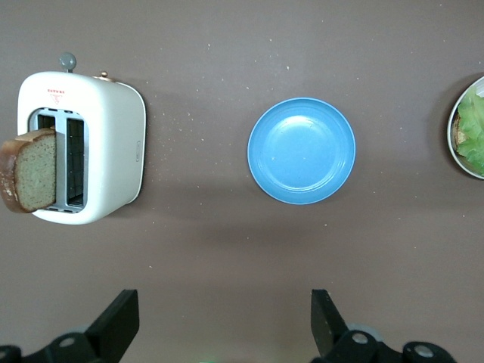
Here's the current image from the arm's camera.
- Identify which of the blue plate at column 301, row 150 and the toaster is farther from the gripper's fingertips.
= blue plate
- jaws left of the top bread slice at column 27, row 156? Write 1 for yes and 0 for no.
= 0
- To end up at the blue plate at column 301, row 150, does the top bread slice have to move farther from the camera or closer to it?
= farther
